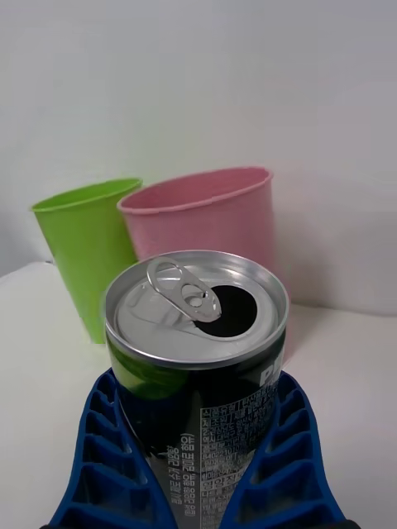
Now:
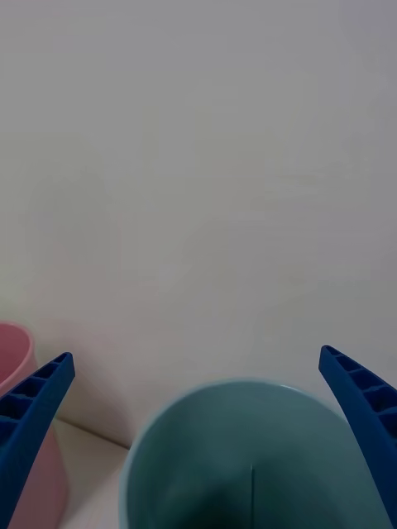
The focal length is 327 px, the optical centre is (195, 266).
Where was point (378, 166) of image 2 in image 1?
out of view
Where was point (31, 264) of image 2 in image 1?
[233, 118]
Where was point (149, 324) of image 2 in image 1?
[373, 146]
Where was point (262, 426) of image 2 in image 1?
out of view
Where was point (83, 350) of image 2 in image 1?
[284, 202]
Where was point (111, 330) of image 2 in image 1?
[322, 168]
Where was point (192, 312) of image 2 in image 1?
out of view
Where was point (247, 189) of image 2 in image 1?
out of view
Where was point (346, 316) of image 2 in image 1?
out of view
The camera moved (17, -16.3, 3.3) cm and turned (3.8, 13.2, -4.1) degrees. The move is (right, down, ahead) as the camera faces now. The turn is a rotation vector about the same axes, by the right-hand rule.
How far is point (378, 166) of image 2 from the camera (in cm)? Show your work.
Match in image 1: out of view, so can't triangulate
Depth by eye ≈ 23.8 cm
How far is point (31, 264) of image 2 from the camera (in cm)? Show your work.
Match in image 1: (233, 118)
Lens distortion: small
Corrected for the turn = (233, 118) rotated by (-3.8, -13.2, 4.1) degrees = (167, 144)
Parallax in x = 167 - 31 = 136 px
Pixels from centre = 167 - 195 = -28 px
Depth = (focal length × move right - pixels from centre × move ahead) / parallax = (327 × 17 - (-28) × 3.3) / 136 = (5559 - (-92.4)) / 136 = 5651.4 / 136 = 41.6 cm
